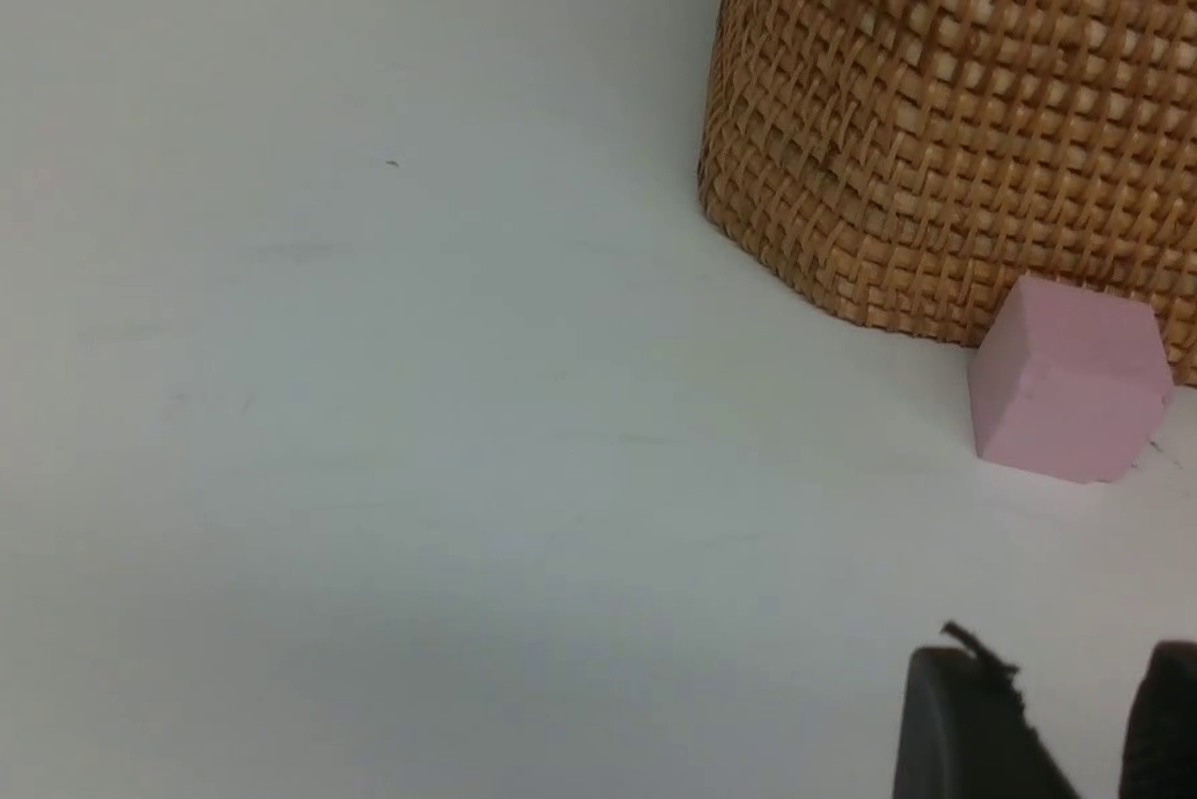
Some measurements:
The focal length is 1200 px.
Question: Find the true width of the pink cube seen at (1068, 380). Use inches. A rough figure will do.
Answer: about 2 in

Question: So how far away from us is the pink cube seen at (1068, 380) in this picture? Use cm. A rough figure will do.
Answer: about 29 cm

